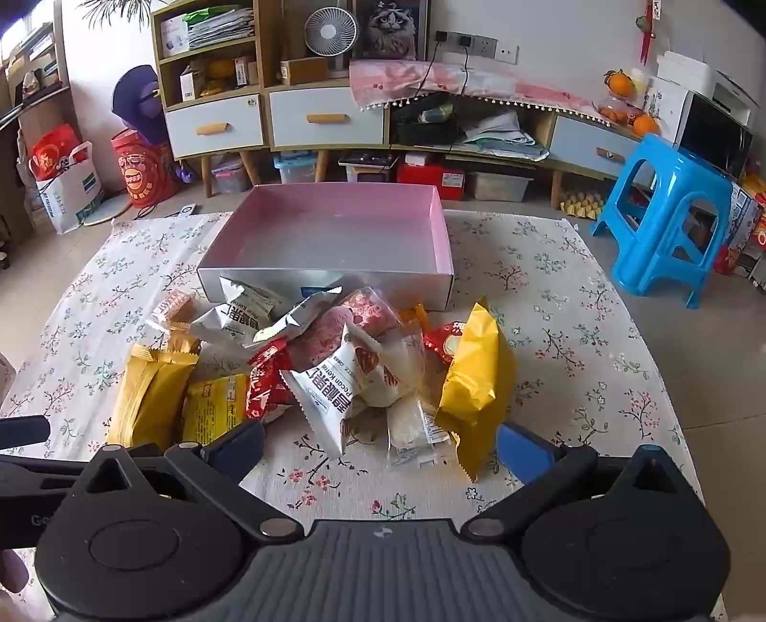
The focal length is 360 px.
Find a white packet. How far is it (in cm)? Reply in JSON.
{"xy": [325, 392], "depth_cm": 23.6}
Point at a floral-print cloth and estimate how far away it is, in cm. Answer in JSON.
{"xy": [589, 383], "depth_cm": 29.8}
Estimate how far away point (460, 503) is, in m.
0.23
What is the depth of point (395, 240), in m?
0.43
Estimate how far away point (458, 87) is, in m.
0.88
